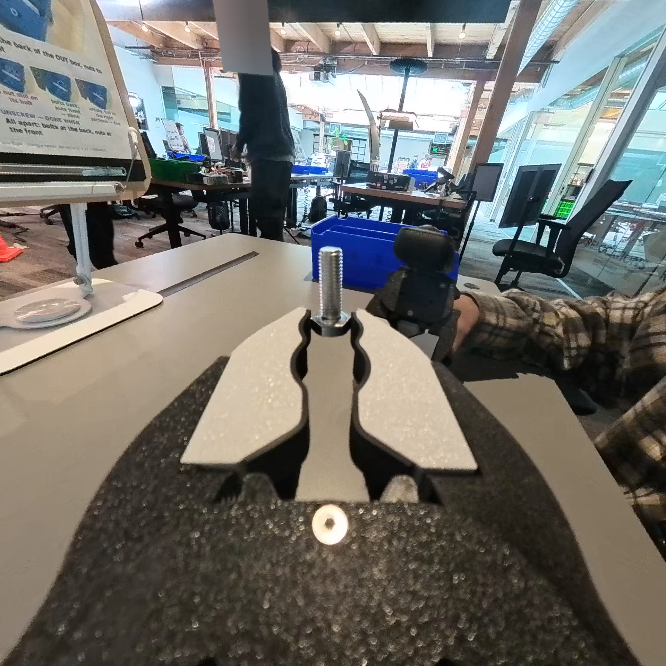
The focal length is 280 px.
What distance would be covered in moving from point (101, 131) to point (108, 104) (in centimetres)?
3.9

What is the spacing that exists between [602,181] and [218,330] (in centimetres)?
438.7

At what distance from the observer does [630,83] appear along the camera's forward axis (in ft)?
10.409

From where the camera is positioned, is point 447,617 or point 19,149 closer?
point 447,617

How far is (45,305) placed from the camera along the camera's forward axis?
1.195 feet

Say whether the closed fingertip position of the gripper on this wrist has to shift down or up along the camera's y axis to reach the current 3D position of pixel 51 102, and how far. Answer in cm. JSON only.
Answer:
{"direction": "up", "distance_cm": 23.6}

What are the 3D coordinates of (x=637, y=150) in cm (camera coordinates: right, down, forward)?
(293.8, -175.7, 269.4)

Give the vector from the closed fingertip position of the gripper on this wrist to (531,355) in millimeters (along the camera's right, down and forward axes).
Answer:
(280, 42, 249)

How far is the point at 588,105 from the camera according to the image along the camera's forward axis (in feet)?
12.639

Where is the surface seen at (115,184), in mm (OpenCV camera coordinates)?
(-275, -188, 353)

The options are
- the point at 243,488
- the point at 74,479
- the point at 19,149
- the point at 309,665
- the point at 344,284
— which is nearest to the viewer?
the point at 309,665

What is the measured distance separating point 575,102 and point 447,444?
6.559 meters

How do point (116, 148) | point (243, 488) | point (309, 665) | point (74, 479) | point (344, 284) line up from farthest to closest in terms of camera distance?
point (344, 284)
point (116, 148)
point (74, 479)
point (243, 488)
point (309, 665)

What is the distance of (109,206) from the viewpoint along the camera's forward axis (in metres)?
3.693

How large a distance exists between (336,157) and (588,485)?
13.902 feet

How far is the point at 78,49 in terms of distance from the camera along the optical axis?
315 mm

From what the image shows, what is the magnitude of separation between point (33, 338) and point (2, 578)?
0.890 ft

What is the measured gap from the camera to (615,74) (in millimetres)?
3338

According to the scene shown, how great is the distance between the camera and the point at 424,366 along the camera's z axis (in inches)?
3.61

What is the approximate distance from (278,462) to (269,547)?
0.023 metres

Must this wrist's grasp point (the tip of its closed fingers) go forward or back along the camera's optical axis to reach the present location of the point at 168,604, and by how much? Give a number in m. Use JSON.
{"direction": "back", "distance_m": 0.103}

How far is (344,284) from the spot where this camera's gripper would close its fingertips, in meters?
0.449

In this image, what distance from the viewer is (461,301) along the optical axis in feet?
1.109

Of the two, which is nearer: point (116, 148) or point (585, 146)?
point (116, 148)

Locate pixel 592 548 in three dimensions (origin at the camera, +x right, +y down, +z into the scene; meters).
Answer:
(0.182, 0.151, 0.196)

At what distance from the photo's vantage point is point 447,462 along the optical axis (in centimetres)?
6.4

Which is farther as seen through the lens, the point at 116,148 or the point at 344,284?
the point at 344,284
